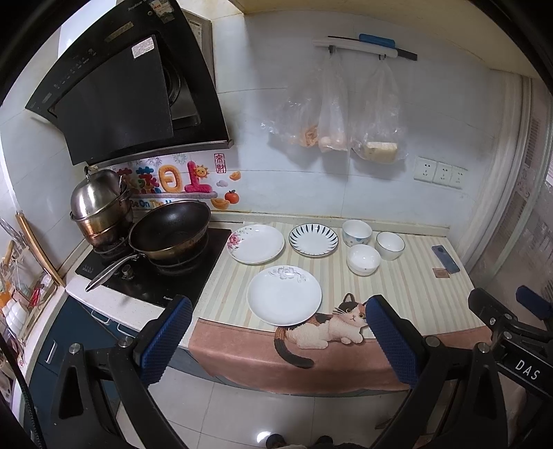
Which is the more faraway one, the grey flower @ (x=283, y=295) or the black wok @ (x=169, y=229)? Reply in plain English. In terms of distance to the camera, between the grey flower @ (x=283, y=295) and the black wok @ (x=169, y=229) the larger belongs to the black wok.
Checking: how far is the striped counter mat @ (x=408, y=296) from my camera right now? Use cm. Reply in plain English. The striped counter mat @ (x=408, y=296) has a depth from the camera of 54.8 centimetres.
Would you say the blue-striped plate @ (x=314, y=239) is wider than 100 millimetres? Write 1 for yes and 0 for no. 1
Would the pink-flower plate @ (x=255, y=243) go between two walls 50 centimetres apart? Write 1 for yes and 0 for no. 1
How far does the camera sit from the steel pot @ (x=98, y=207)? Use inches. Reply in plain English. The depth of the steel pot @ (x=98, y=207) is 22.6 inches.
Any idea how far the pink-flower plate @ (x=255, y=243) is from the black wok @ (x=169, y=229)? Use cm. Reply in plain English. The real-world distance between the pink-flower plate @ (x=255, y=243) and the black wok @ (x=169, y=229) is approximately 33.3 centimetres.
